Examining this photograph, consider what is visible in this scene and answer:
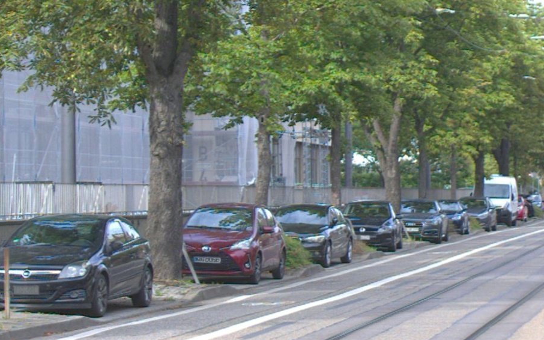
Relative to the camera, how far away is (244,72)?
140 ft

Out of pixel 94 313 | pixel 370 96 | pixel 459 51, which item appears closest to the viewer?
pixel 94 313

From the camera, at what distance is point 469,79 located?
74148 millimetres

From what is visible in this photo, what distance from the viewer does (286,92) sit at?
146ft

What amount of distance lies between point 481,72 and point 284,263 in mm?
35268

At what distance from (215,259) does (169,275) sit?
377cm

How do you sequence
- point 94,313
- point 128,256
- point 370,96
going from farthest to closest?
1. point 370,96
2. point 128,256
3. point 94,313

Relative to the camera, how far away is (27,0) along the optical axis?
30545mm

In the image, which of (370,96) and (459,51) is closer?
(370,96)

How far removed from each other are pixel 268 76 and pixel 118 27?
1682 cm

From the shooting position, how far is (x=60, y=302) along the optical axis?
1099 inches

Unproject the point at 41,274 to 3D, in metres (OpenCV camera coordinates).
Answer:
(-3.16, 1.42, 28.04)

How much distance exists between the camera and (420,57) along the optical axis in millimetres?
61464

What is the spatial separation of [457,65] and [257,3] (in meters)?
27.0

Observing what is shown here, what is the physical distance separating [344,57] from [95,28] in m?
22.0

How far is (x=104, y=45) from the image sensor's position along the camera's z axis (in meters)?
32.8

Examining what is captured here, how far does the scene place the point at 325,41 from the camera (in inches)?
1775

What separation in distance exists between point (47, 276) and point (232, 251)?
1036 centimetres

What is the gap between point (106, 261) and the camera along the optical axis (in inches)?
1108

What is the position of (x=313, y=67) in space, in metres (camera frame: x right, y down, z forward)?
(0.94, -2.29, 46.46)

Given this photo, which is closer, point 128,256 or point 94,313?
point 94,313

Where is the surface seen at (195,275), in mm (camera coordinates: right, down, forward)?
(-1289, 1767, 34620)

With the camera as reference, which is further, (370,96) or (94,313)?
(370,96)
